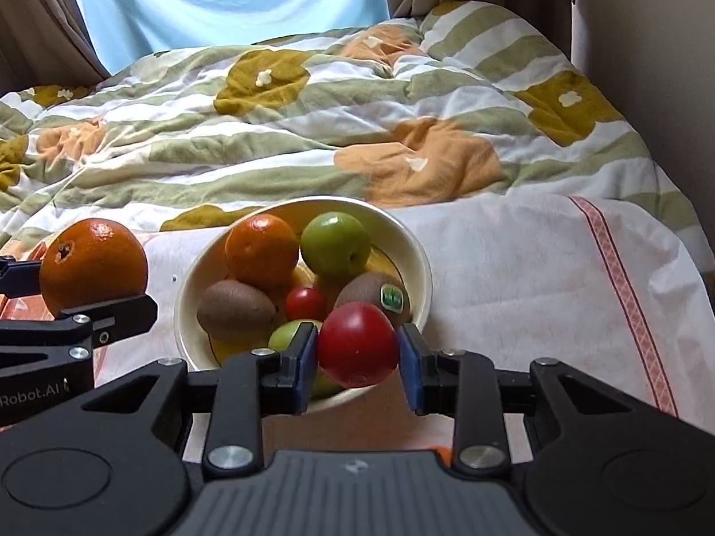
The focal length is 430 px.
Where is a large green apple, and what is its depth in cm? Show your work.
Pixel: (334, 240)
Opposite edges: (300, 245), (370, 245)
Span in the image = 370 − 300 = 70 px
Physical span ≈ 5.5 cm
Depth = focal length × physical span ÷ span in the image = 430 × 5.5 ÷ 70 = 33.8 cm
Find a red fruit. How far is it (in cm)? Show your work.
Pixel: (356, 344)
Opposite edges: (351, 303), (362, 386)
Span in the image = √((362 − 351)² + (386 − 303)²) = 84 px
Physical span ≈ 2.8 cm
Depth = focal length × physical span ÷ span in the image = 430 × 2.8 ÷ 84 = 14.3 cm
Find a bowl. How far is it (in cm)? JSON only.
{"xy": [391, 238], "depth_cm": 35.3}
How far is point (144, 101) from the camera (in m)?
1.06
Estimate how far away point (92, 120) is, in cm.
104.0
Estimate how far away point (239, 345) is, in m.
0.31
